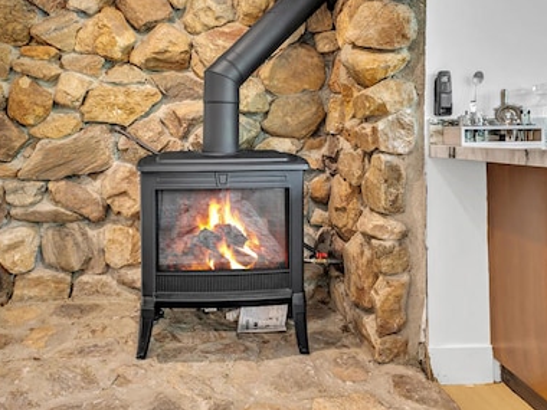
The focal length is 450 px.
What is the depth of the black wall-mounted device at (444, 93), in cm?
162.6
